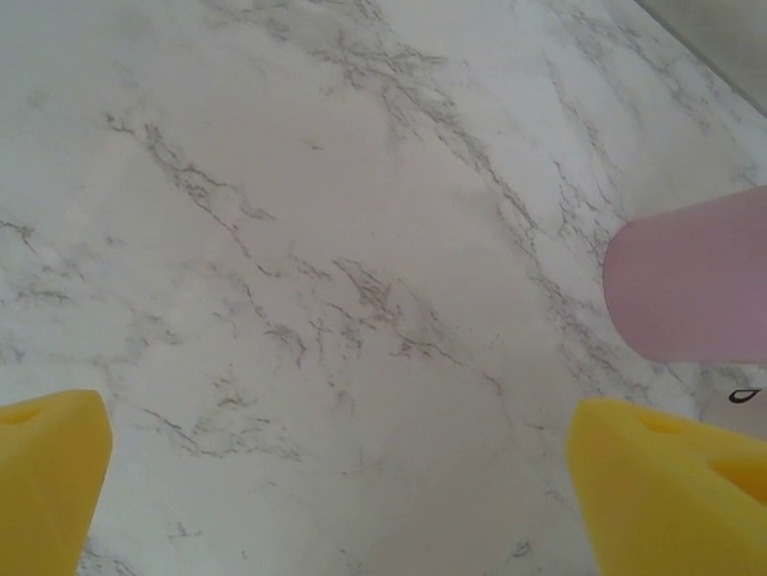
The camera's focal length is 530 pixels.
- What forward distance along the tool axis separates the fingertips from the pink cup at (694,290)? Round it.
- Approximately 0.20 m
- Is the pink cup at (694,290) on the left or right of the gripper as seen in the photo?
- Right
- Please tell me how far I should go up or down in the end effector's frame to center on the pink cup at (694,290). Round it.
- 0.10 m down
